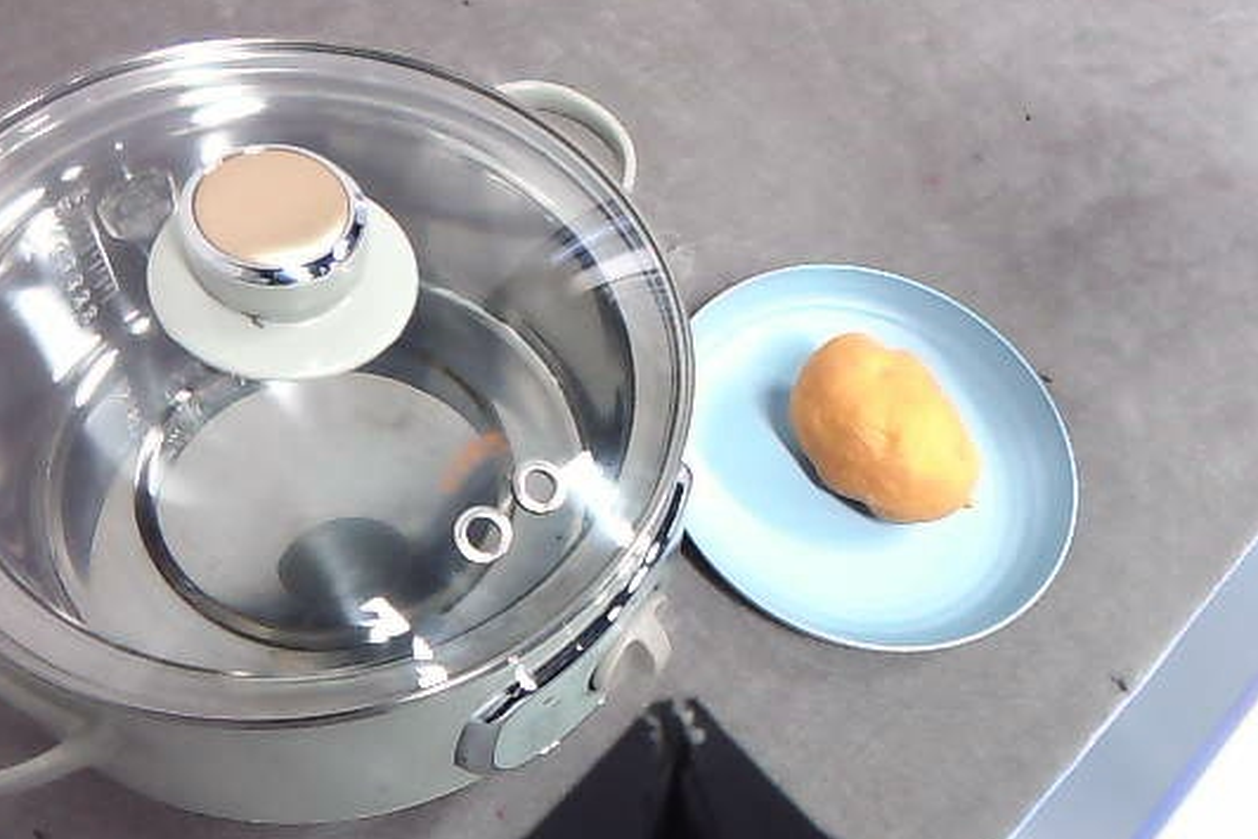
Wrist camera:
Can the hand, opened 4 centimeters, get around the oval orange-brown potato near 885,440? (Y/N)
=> N.
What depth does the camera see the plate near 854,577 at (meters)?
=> Roughly 0.475 meters.
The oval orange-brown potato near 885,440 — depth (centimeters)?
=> Roughly 45.6 centimeters.
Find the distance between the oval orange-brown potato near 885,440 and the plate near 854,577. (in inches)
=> Roughly 2.5 inches.
